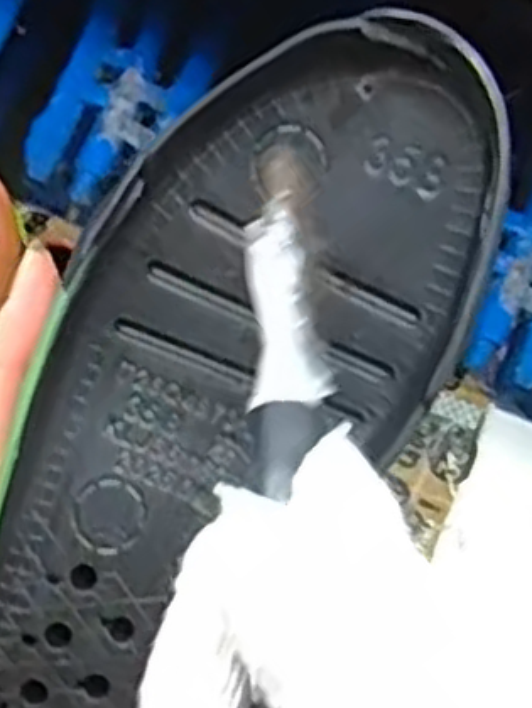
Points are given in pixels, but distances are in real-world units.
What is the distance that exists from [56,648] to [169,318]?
3.62 inches

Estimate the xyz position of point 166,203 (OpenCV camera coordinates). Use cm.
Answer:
(-2.5, -3.7, 27.7)

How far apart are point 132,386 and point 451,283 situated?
8.6cm

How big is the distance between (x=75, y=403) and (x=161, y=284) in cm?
3.8

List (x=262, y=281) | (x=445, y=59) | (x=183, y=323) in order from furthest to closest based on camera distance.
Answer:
1. (x=183, y=323)
2. (x=445, y=59)
3. (x=262, y=281)

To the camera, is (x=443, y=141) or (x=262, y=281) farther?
(x=443, y=141)

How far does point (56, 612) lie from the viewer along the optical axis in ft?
0.903

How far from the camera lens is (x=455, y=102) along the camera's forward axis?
0.849 feet

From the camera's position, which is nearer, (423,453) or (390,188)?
(390,188)

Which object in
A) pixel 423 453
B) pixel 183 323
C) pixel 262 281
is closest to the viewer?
pixel 262 281

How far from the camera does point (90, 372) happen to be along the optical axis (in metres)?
0.280

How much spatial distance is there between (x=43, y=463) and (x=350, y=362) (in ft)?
0.276

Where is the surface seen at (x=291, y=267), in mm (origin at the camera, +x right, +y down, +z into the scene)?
(5, -17, 223)

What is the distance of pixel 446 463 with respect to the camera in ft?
2.100

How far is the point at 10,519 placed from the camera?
0.276 metres

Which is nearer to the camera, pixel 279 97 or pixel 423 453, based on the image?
pixel 279 97

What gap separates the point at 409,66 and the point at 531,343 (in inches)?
18.25

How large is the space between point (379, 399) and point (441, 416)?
386mm

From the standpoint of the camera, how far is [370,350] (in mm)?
272

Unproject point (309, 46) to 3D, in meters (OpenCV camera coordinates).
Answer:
(0.010, -0.069, 0.255)

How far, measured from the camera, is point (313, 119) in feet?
0.884

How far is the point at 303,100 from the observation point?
0.268 meters

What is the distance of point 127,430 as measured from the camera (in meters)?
0.281
